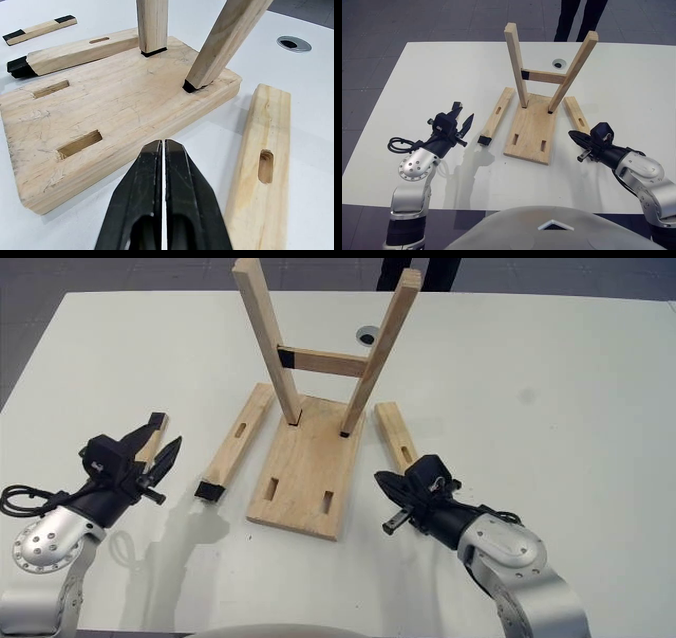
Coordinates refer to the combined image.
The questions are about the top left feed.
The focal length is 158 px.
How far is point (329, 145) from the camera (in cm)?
16.6
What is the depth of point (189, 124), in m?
0.18
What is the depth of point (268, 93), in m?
0.18
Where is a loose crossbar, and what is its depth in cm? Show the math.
Position in the image: (40, 28)
Edge pixels: (6, 41), (75, 17)
Apparent size = √((75 - 6)² + (41 - 17)²) = 73 px
Physical size ≈ 13.1 cm
Depth = focal length × physical size / apparent size = 158 × 13.1 / 73 = 28.4 cm
